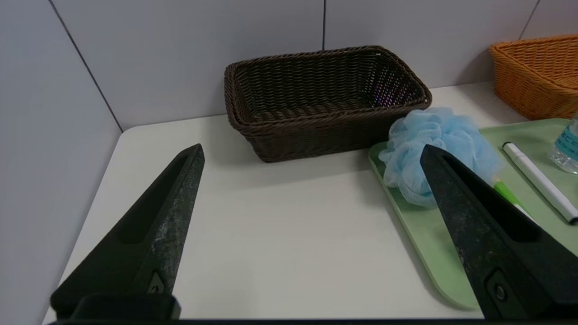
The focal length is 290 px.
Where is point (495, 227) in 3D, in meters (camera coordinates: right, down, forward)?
(0.056, 0.018, 0.077)

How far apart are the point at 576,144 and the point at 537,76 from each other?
0.442ft

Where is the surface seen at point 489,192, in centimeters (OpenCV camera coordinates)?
(6.2, 1.0, 8.8)

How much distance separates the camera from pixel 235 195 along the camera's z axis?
0.429 metres

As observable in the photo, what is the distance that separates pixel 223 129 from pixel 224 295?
1.009 feet

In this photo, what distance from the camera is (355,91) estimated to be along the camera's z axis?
57.3 centimetres

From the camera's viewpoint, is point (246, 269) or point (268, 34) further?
point (268, 34)

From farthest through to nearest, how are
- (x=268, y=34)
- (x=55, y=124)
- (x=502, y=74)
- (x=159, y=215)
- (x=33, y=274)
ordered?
1. (x=502, y=74)
2. (x=268, y=34)
3. (x=55, y=124)
4. (x=33, y=274)
5. (x=159, y=215)

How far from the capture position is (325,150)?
47.0 cm

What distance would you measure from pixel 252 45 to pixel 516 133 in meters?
0.471

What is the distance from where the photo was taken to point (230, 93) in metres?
0.440

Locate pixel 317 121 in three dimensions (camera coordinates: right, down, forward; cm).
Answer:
(4.1, -5.2, 38.4)

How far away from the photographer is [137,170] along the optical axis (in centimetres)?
47.9

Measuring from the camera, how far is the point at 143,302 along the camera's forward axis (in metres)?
0.058

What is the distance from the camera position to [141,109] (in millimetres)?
551

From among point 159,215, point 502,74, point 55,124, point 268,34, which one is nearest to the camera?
point 159,215

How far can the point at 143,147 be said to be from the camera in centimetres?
52.1

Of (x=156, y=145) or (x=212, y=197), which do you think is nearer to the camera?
(x=212, y=197)

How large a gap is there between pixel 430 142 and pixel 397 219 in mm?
110

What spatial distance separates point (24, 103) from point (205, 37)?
0.264 meters

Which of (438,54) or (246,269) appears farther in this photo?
(438,54)

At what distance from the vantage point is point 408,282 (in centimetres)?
32.4

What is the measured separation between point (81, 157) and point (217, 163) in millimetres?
201
